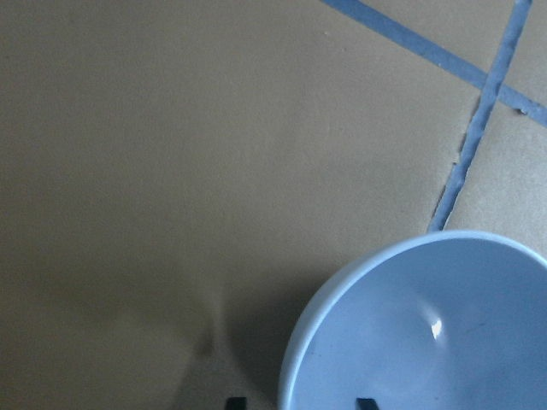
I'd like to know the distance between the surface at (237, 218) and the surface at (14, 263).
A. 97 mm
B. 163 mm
A
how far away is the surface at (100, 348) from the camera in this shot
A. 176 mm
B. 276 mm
A
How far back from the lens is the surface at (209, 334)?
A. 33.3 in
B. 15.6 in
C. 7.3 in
C
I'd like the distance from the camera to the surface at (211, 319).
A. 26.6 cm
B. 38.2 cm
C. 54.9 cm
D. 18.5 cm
D
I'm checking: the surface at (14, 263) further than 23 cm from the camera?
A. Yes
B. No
B
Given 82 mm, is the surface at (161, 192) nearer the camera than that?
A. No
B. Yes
A
